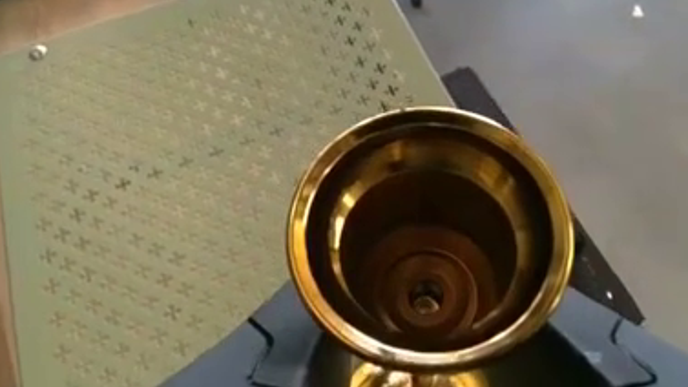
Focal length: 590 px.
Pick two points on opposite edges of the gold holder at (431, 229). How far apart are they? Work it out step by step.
Physical size ≈ 3.0 cm
Edge pixels: (329, 331), (572, 259)
Apparent size = √((572 - 329)² + (331 - 259)²) = 253 px
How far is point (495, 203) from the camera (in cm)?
8.6
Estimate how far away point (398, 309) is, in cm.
9.3
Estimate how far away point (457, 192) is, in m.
0.089
